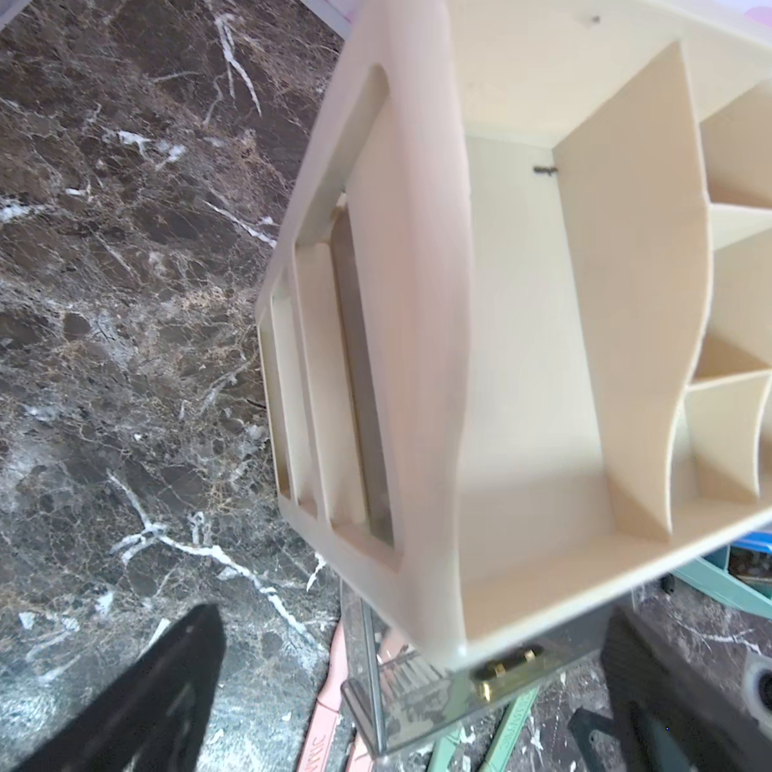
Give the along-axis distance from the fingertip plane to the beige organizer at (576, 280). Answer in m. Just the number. 0.101
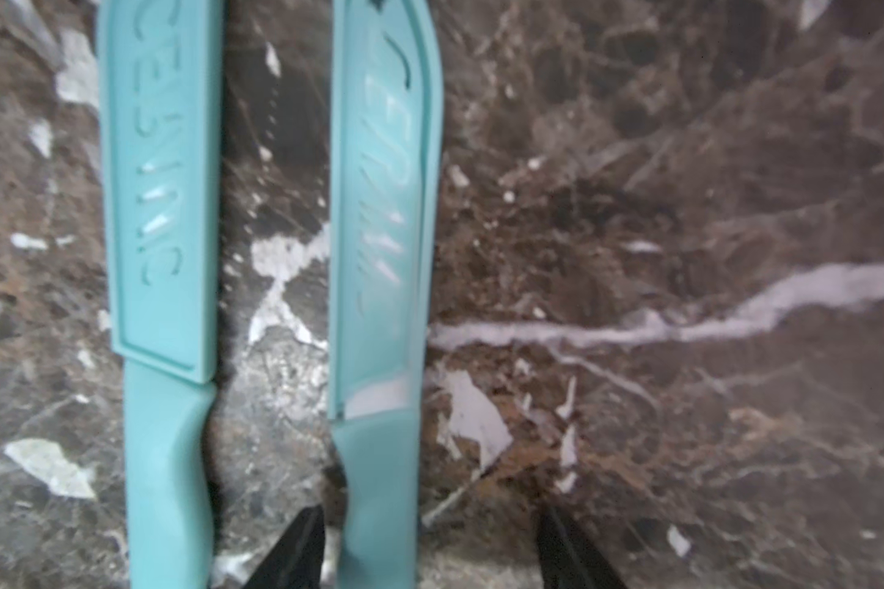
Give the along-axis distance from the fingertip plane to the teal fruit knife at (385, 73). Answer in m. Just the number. 0.019
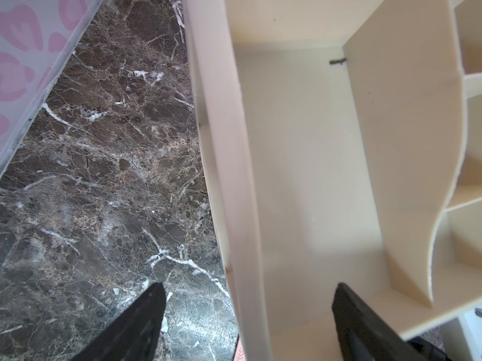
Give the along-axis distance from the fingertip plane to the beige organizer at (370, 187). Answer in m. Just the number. 0.041
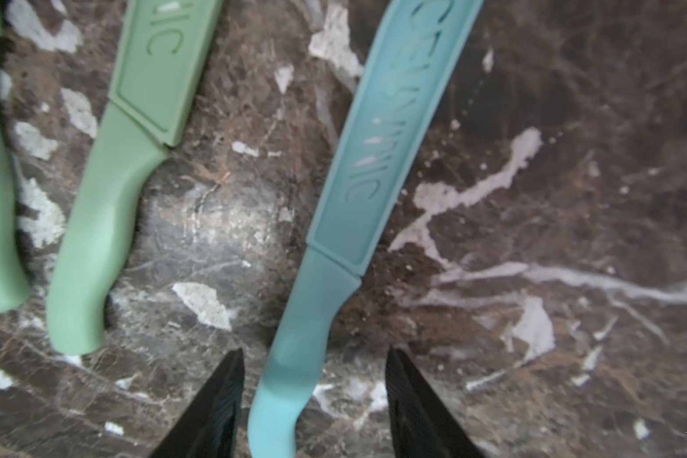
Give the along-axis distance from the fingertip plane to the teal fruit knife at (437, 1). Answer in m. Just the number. 0.014
